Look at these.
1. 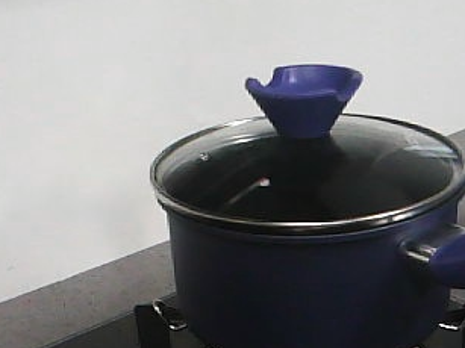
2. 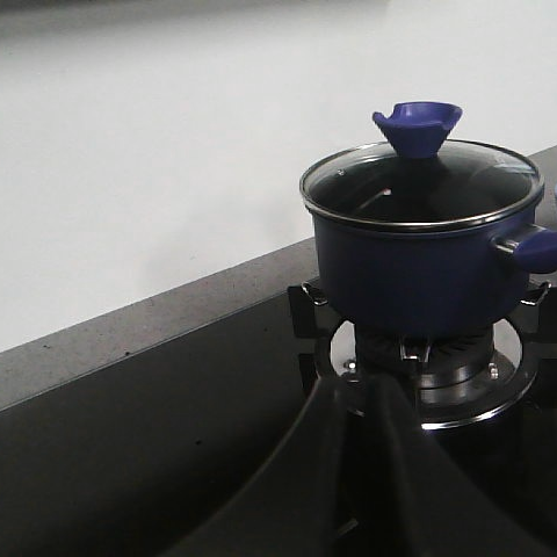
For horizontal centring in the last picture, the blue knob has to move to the left.
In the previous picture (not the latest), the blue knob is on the right.
